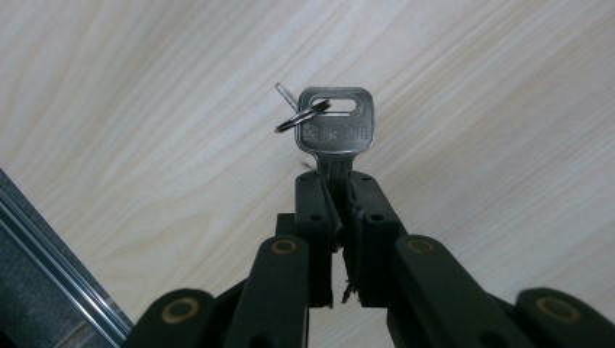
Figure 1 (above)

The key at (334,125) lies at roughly 10.8 centimeters from the camera.
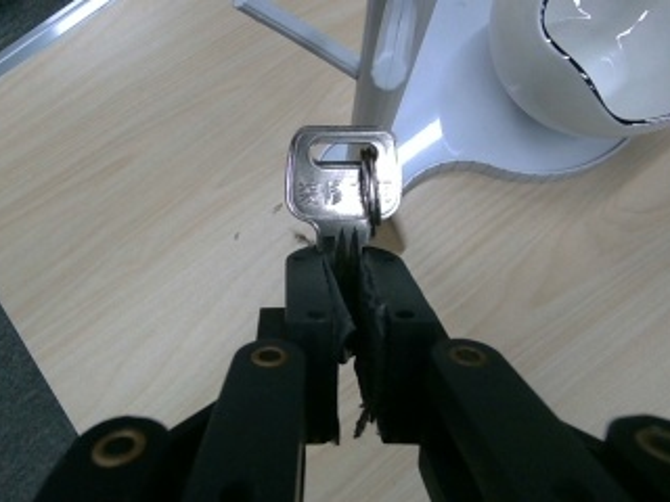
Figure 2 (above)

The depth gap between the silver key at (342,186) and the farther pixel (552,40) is 11.1 centimeters.
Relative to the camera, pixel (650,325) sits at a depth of 30.1 centimeters.
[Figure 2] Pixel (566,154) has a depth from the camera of 30.7 centimeters.
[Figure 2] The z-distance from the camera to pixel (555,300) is 30.2 centimeters.
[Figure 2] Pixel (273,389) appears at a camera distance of 6.4 centimeters.
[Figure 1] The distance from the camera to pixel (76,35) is 17.7 centimeters.
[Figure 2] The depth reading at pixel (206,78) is 32.6 centimeters.
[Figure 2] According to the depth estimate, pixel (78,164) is 31.5 centimeters from the camera.
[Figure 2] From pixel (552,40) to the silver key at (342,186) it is 17.5 centimeters.
